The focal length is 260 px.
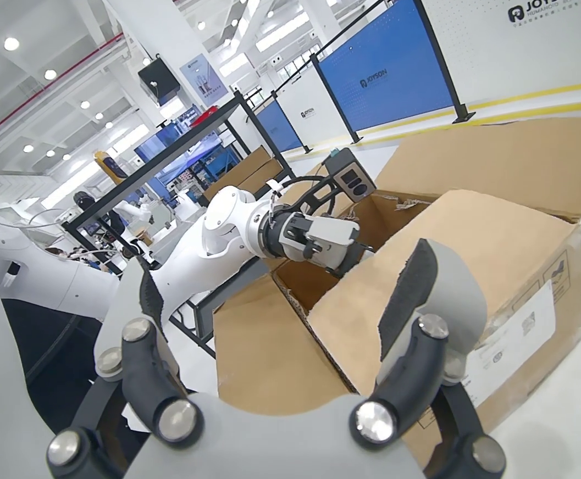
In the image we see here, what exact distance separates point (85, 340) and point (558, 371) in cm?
101.6

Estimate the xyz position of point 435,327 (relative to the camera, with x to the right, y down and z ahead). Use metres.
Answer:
(0.042, 0.026, 0.079)

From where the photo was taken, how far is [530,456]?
244mm

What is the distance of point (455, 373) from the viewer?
0.082 m

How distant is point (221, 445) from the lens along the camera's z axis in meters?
0.063

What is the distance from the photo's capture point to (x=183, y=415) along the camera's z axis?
0.064 m

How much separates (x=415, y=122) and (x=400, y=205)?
264.6cm

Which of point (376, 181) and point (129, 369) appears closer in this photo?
point (129, 369)

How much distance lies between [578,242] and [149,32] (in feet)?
14.944

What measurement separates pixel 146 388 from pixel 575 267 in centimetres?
33.6

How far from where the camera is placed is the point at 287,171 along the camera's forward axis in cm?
106.9

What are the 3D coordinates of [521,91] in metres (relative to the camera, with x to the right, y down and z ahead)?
(1.675, -1.061, 1.792)

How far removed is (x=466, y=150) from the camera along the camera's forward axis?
1.182 ft

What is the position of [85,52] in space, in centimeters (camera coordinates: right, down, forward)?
(-381.9, -345.2, 455.7)

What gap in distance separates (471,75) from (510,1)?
1.822 feet

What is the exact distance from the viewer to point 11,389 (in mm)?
276

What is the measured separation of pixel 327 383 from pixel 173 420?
218 millimetres

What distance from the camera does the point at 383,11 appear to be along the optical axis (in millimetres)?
2011

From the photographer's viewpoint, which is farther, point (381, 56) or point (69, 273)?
point (381, 56)

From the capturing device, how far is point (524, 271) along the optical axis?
219 millimetres

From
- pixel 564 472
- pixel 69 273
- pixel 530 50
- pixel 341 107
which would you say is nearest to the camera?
pixel 564 472

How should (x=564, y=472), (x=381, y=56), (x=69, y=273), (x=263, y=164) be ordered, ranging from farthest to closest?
(x=381, y=56), (x=263, y=164), (x=69, y=273), (x=564, y=472)

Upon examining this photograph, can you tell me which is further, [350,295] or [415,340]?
[350,295]
